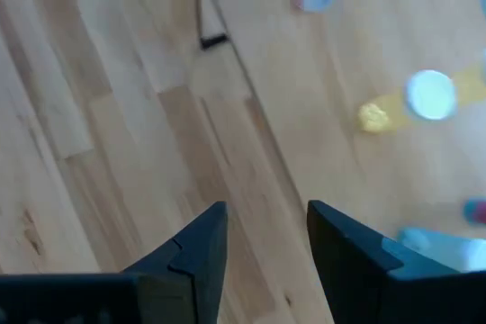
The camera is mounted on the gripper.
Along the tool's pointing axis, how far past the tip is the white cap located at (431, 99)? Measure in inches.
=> Counting only the direction the gripper points, the white cap located at (431, 99) is ahead of the jaw tips by 2.3 in.
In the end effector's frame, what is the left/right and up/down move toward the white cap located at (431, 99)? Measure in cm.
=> In the gripper's own frame, pointing the fingers straight at the white cap located at (431, 99) calls for a shift of 8.8 cm right and 3.3 cm up.
